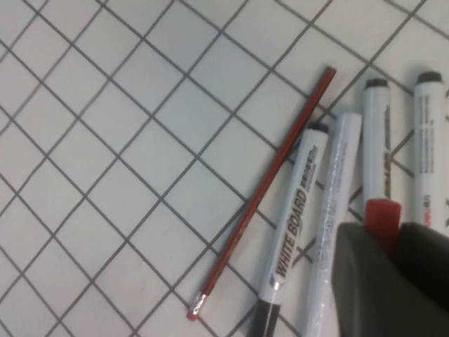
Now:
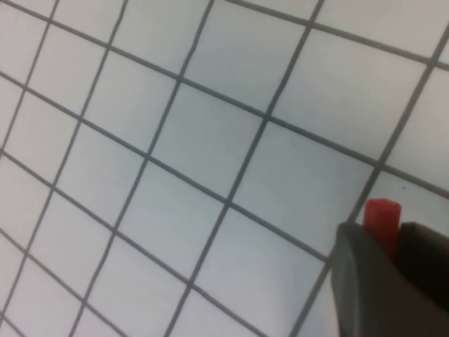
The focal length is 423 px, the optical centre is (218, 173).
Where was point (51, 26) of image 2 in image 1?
out of view
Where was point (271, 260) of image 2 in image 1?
[204, 119]
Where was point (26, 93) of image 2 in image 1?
out of view
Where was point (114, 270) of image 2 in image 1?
[104, 110]
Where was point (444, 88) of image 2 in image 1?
[316, 45]
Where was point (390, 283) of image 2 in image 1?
on the gripper
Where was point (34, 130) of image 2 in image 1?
[67, 10]
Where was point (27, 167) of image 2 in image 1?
[56, 32]
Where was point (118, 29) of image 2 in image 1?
out of view
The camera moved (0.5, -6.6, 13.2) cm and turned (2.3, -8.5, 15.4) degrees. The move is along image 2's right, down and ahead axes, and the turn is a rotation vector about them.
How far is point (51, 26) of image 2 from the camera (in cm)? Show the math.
Same point in image 1: out of view, so can't triangulate
Depth ~ 24.8 cm
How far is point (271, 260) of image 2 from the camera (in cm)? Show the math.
Same point in image 1: (204, 119)
Lens distortion: small
Corrected for the turn = (204, 119) rotated by (-2.3, 8.5, -15.4) degrees = (255, 133)
Parallax in y = 133 - 260 = -127 px
Pixels from centre = 133 - 173 = -40 px
Depth = (focal length * move down - pixels from centre * move ahead) / parallax = (423 * (-6.6) - (-40) * 13.2) / (-127) = (-2791.8 - (-528)) / (-127) = -2263.8 / (-127) = 17.8 cm
